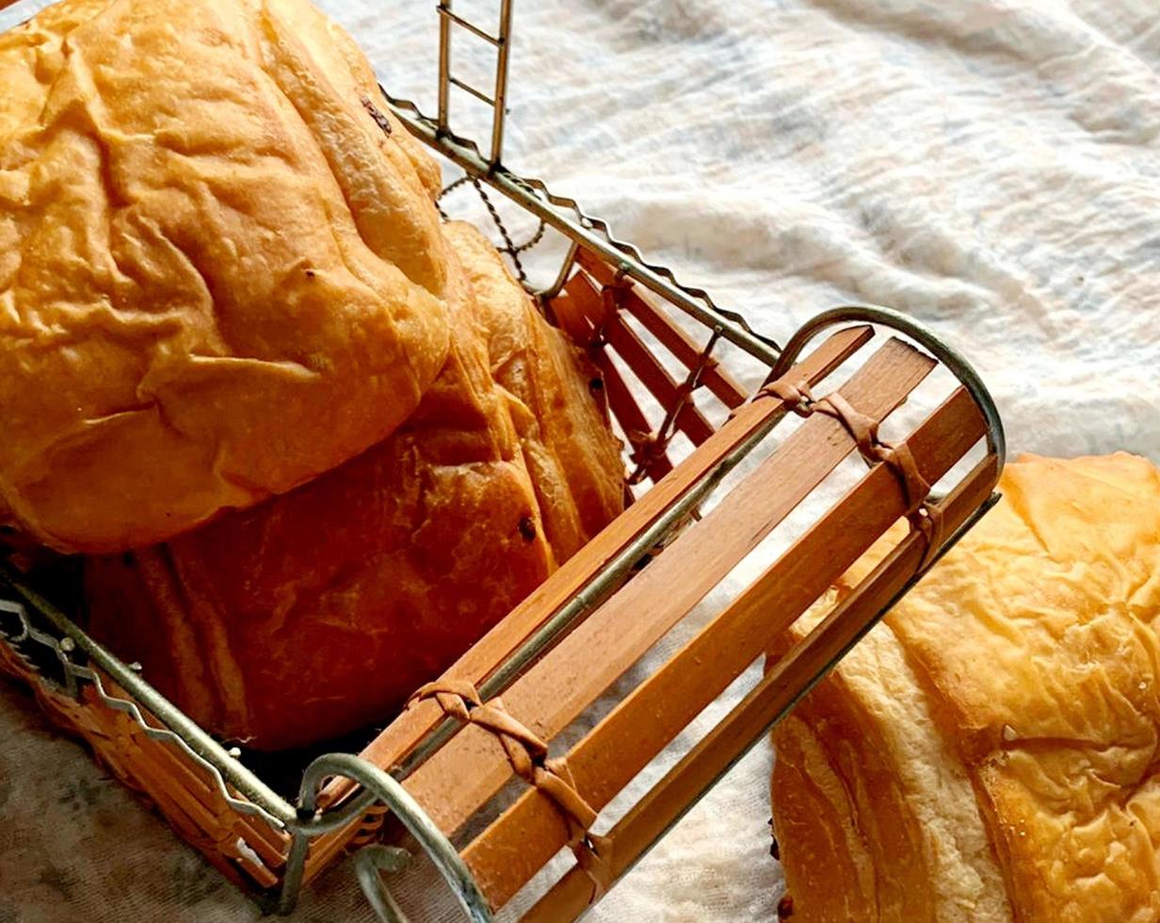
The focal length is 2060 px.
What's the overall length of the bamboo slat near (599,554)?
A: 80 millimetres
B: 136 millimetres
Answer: B
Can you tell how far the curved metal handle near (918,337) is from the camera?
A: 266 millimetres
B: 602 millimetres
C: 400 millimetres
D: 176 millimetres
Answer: C
